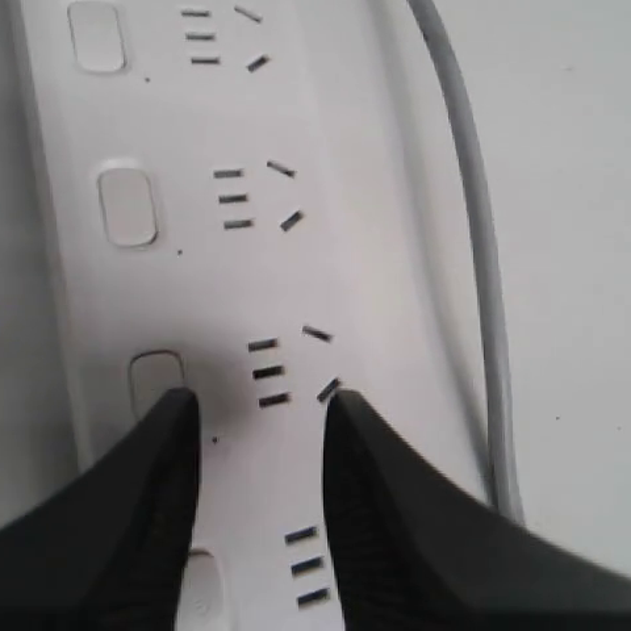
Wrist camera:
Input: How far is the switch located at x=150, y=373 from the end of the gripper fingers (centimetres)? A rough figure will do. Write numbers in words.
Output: three centimetres
